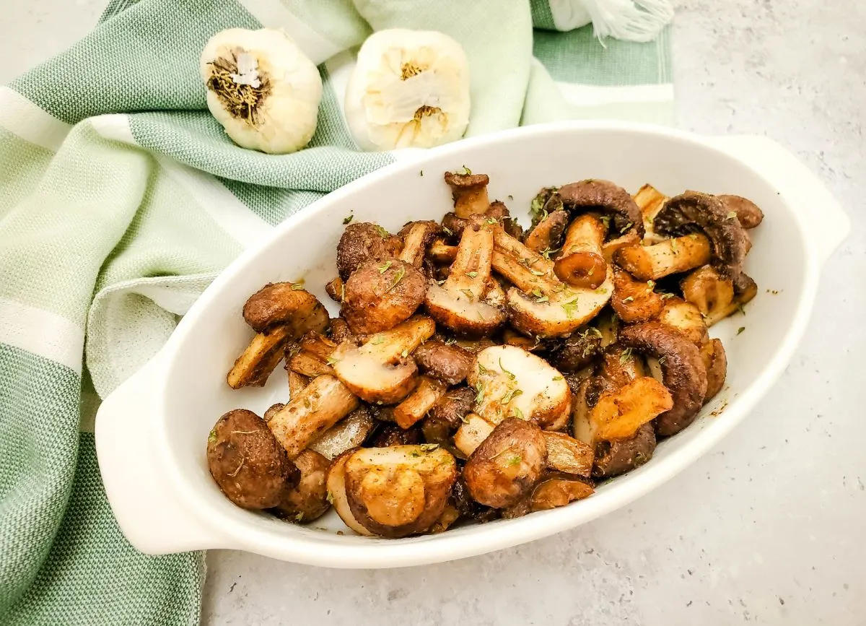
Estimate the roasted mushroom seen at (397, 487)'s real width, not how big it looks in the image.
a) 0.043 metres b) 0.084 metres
a
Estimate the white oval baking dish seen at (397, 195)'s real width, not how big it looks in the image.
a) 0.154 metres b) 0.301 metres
a
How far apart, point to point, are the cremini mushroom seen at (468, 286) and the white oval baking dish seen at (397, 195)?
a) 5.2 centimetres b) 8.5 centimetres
a
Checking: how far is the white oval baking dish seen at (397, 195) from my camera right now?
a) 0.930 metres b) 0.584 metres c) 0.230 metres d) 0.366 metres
d
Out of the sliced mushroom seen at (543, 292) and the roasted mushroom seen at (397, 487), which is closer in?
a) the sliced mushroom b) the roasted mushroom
b
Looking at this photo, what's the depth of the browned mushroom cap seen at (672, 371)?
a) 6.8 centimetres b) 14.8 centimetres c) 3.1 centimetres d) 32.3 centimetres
d
